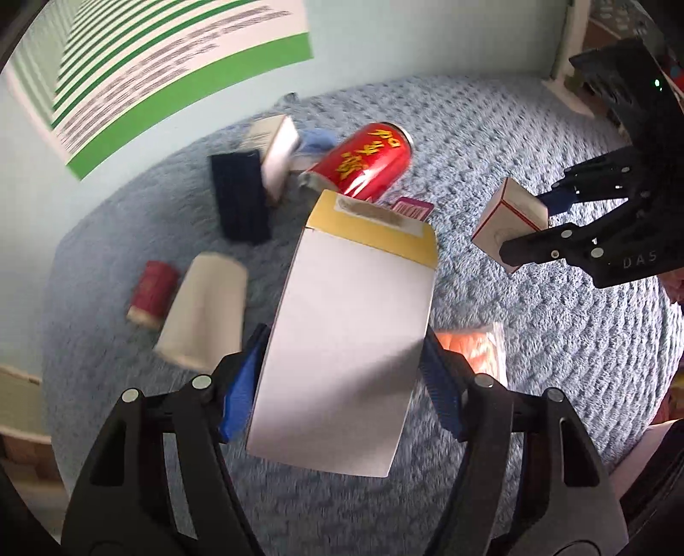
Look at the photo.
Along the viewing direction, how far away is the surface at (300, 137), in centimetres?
30.1
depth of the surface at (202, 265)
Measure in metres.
0.190
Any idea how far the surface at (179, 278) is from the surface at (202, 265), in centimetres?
9.0
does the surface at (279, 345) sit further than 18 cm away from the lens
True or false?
False.
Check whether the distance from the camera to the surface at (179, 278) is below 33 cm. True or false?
True.
